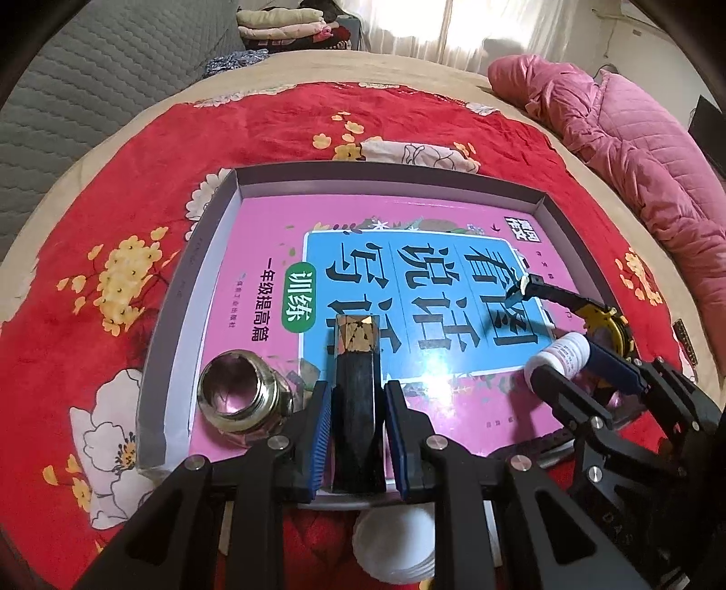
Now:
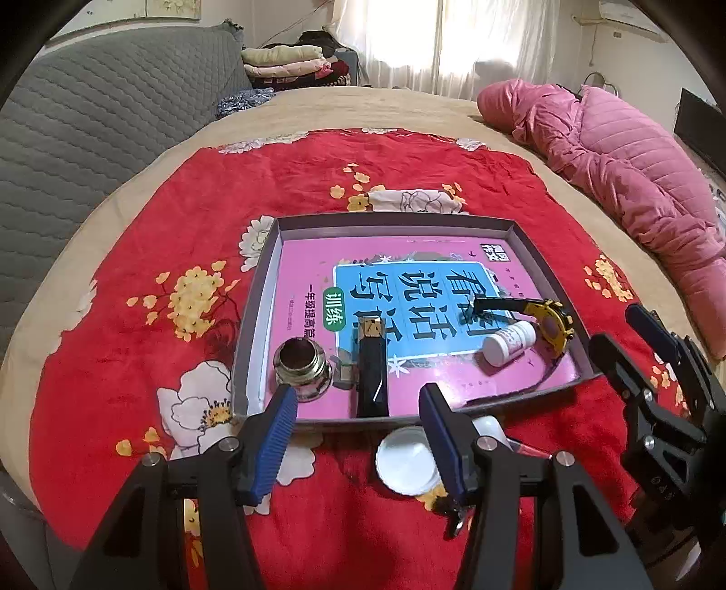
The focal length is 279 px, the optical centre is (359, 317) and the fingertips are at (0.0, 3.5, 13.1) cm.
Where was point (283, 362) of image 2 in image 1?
[207, 397]
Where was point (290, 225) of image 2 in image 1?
[252, 178]
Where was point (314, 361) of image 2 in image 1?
[259, 397]
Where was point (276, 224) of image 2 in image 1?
[233, 176]
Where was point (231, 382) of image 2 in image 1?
[137, 418]
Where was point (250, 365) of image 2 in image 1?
[171, 386]
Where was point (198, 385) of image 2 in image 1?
[112, 407]
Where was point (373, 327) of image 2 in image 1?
[359, 335]
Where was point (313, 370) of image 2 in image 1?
[257, 411]
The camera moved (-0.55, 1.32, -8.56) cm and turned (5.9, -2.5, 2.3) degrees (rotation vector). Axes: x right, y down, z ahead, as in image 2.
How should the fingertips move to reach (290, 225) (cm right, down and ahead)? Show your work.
In image 1: (252, 178)
Lens distortion: too large to triangulate
Estimated depth ~ 30.2 cm
Right of the camera ~ -8.0 cm
Down from the camera ~ -10.6 cm
Offset = (right, down, depth) - fingertips = (-8.0, -10.6, 30.2) - (0.0, 3.5, 13.1) = (-8.0, -14.1, 17.1) cm
Is that point where the fingertips would close? no
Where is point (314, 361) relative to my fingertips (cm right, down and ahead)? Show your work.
In image 1: (259, 397)
Lens distortion: small
Corrected for the turn = (259, 397) rotated by (-5.9, 2.5, -2.3) degrees = (273, 432)
Parallax in y = 432 - 361 = 71 px
Pixels from centre = 432 - 317 = 115 px
Depth = (focal length * move down - pixels from centre * move ahead) / parallax = (279 * 1.32 - 115 * (-8.56)) / 71 = (368.28 - (-984.4)) / 71 = 1352.68 / 71 = 19.1 cm
Right of the camera = (x - centre x) * depth / focal length = (314 - 359) * 19.1 / 279 = -3.1 cm
Down from the camera = (y - centre y) * depth / focal length = (361 - 317) * 19.1 / 279 = 3.0 cm
Offset = (right, down, depth) - fingertips = (-3.1, 3.0, 19.1) - (0.0, 3.5, 13.1) = (-3.1, -0.5, 6.0) cm
Is that point where the fingertips would close? no
